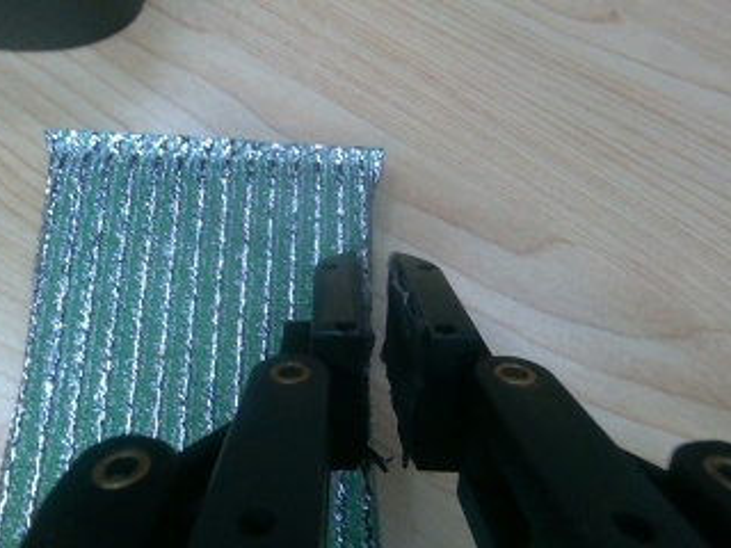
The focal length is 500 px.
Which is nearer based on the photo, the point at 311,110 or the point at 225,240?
the point at 225,240

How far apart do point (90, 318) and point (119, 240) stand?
0.075ft

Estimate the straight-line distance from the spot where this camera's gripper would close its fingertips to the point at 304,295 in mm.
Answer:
21

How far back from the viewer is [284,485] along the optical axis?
2.04 inches

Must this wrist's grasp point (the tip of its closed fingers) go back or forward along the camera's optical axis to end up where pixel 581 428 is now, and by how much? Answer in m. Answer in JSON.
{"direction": "back", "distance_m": 0.050}

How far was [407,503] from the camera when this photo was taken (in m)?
0.132

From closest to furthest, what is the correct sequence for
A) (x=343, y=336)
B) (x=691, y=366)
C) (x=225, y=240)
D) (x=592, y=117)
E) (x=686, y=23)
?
(x=343, y=336)
(x=225, y=240)
(x=691, y=366)
(x=592, y=117)
(x=686, y=23)

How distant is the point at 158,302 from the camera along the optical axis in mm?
131

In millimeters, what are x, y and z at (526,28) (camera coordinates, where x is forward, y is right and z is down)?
(185, 58, -90)

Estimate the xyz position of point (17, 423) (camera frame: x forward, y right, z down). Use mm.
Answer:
(117, -87, 38)

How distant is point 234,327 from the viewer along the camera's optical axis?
4.67 inches

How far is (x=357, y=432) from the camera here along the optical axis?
0.080 m

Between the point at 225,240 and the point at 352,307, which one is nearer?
the point at 352,307

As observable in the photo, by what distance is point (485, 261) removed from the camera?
156 millimetres

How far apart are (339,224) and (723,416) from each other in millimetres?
128

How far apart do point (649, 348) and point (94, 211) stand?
16.9cm

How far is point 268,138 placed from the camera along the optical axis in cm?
15.4

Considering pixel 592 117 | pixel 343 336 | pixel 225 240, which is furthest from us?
pixel 592 117

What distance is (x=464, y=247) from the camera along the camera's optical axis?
15.6 cm

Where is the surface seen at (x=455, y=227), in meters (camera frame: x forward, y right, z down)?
(0.158, 0.028, -0.015)

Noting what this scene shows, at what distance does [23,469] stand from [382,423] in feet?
0.294

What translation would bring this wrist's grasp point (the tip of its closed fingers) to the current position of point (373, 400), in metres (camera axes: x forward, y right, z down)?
(0.011, 0.003, 0.025)

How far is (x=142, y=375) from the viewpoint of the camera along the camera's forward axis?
0.374ft

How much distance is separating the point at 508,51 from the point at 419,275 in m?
0.123

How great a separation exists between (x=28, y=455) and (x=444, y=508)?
10.7 cm

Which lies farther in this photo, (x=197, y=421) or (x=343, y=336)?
(x=197, y=421)

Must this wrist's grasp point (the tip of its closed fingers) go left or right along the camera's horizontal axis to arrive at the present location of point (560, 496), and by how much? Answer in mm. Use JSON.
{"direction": "right", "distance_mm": 20}
